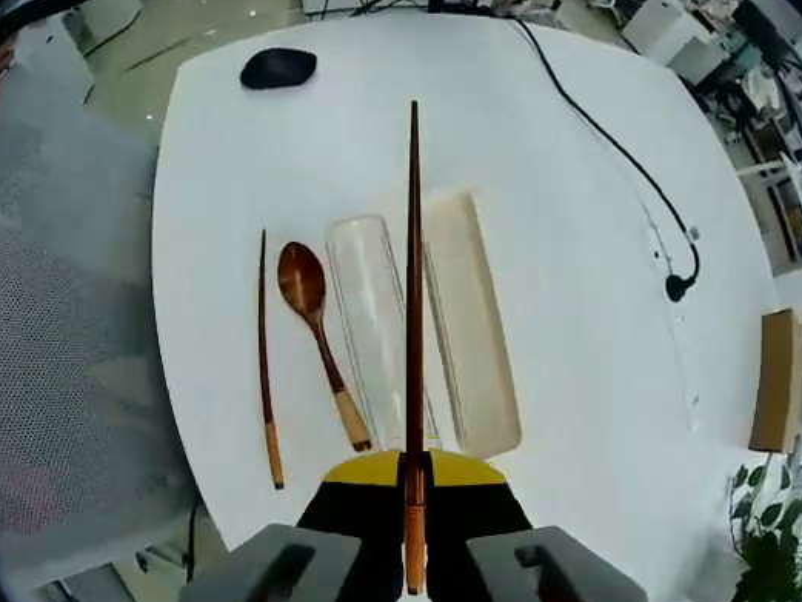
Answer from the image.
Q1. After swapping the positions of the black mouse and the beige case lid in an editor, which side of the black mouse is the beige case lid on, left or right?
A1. left

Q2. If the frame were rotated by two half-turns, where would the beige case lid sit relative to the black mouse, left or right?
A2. right

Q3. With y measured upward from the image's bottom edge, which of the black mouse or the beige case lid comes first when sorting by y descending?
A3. the black mouse

